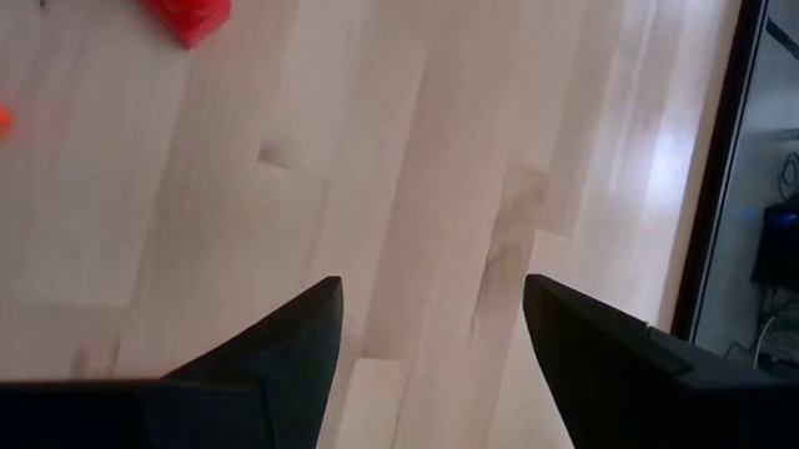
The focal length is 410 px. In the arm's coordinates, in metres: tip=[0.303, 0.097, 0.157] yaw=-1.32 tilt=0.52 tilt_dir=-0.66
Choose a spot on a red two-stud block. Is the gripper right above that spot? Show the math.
Red two-stud block: at (190, 29)
Spot straight below the gripper: (304, 239)
Gap right in the image ≈ -0.063 m
Gap up in the image ≈ 0.113 m
Image right, in the arm's axes = (cos(yaw), sin(yaw)) = (cos(-1.32), sin(-1.32)) = (0.248, -0.969)
Image up, in the arm's axes = (-sin(yaw), cos(yaw)) = (0.969, 0.248)
Move = gap right × image right + gap up × image up = -0.063 × (0.248, -0.969) + 0.113 × (0.969, 0.248) = (0.094, 0.089) m
Goal = tip + move = (0.303, 0.097) + (0.094, 0.089) = (0.397, 0.186) m
Length of the move = √(0.094² + 0.089²) = 0.129 m
Lined up (within 0.02 m)? 0.129 ≥ 0.02, so no
